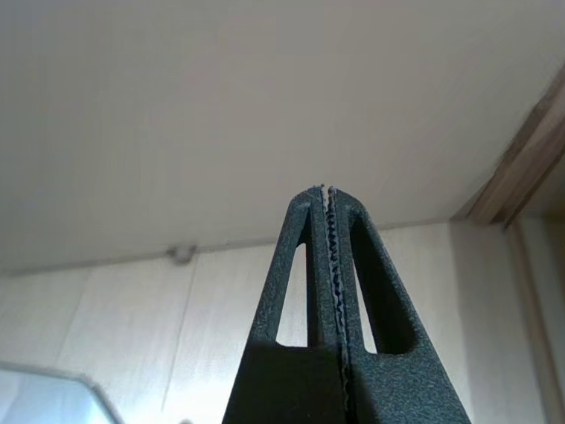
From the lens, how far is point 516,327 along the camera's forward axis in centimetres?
89.3

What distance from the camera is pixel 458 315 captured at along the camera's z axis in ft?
2.980

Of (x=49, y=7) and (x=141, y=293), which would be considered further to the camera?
(x=141, y=293)

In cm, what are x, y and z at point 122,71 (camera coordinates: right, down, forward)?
(-19.9, -17.4, 59.5)

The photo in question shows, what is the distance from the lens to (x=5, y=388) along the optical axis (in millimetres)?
535

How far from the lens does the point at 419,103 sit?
2.407 ft

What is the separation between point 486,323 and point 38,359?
2.623 ft

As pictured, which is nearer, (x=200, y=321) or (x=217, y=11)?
(x=217, y=11)

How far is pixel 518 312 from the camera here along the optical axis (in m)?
0.913

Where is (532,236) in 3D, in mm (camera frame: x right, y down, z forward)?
(491, 49, 941)

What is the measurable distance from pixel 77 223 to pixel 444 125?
2.054 feet

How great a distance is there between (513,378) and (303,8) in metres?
0.692

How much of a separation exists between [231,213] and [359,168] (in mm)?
238

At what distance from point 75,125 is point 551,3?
647mm

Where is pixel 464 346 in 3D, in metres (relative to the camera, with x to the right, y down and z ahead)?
(0.328, 0.242, 0.857)

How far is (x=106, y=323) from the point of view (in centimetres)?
82.7

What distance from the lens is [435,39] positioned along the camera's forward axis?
648mm

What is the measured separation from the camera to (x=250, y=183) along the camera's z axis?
2.648 feet

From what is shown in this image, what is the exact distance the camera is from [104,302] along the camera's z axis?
2.795ft

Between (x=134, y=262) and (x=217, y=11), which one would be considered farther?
(x=134, y=262)

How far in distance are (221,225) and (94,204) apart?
0.739 feet
